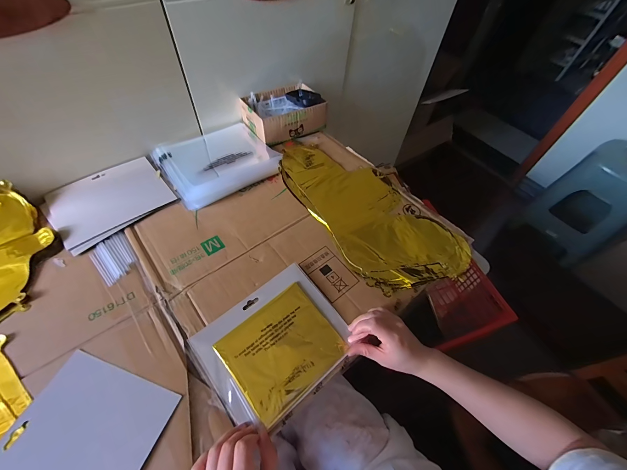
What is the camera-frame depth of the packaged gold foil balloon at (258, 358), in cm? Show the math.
Edges: (217, 395), (335, 310)
True size across the view ≈ 21.8 cm
Apparent size = √((335 - 217)² + (395 - 310)²) = 145 px
Focal length ≈ 270 px
Distance from the camera = focal length × true size / apparent size = 270 × 21.8 / 145 = 40.6 cm
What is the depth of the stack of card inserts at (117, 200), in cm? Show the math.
Edges: (54, 229), (157, 171)
True size across the view ≈ 23.1 cm
Apparent size = √((157 - 54)² + (229 - 171)²) = 118 px
Distance from the camera = focal length × true size / apparent size = 270 × 23.1 / 118 = 52.9 cm
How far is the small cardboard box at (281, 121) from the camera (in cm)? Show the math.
Edges: (242, 121), (327, 104)
True size across the view ≈ 21.5 cm
Apparent size = √((327 - 242)² + (121 - 104)²) = 87 px
Distance from the camera = focal length × true size / apparent size = 270 × 21.5 / 87 = 66.7 cm
